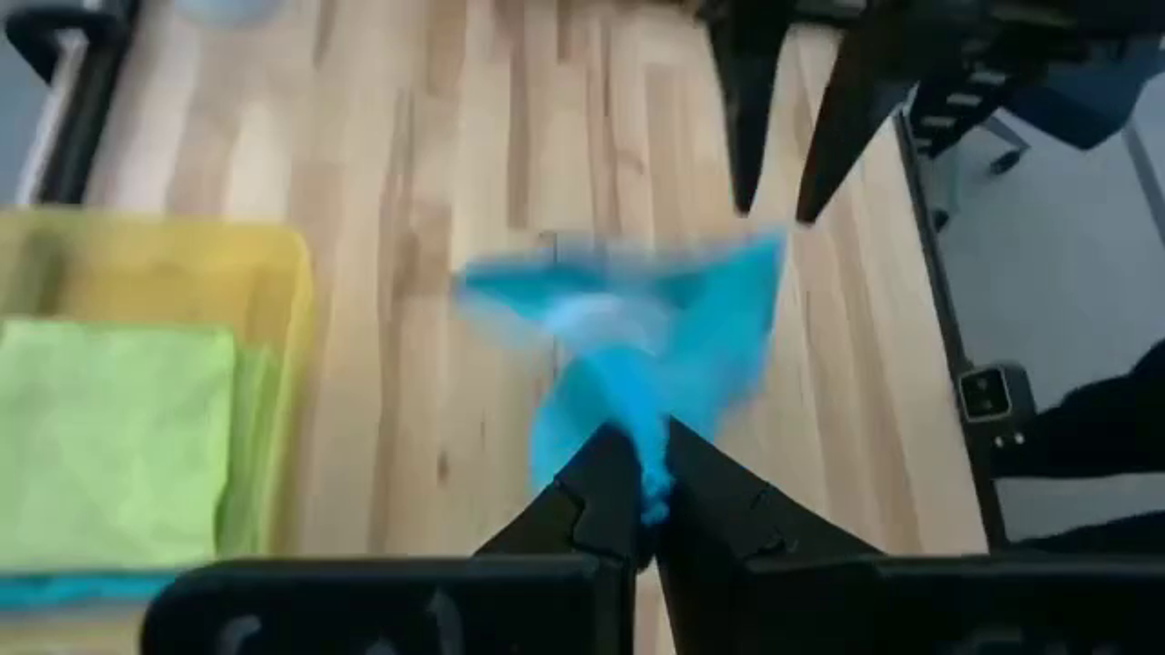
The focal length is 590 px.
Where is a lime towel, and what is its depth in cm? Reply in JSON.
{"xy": [115, 392], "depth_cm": 35.1}
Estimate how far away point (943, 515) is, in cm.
48.9
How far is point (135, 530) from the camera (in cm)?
33.5
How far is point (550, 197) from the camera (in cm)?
51.8
